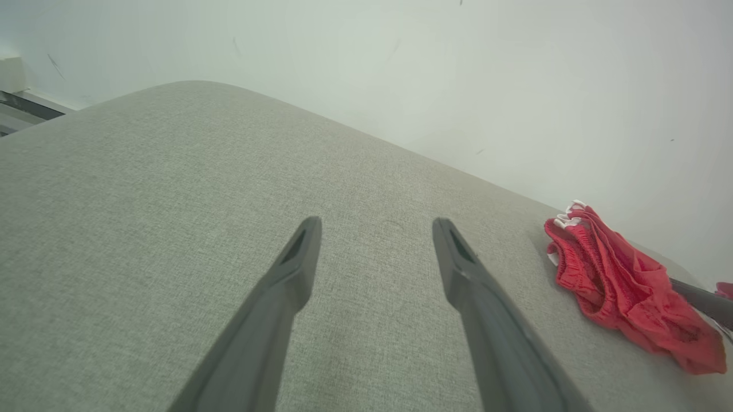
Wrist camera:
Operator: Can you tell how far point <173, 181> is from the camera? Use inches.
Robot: The camera is 9.2 inches from point <173, 181>.
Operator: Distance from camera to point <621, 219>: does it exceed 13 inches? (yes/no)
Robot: Yes
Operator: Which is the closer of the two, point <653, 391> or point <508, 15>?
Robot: point <653, 391>
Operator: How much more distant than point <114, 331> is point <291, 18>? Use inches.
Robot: Approximately 15.7 inches.
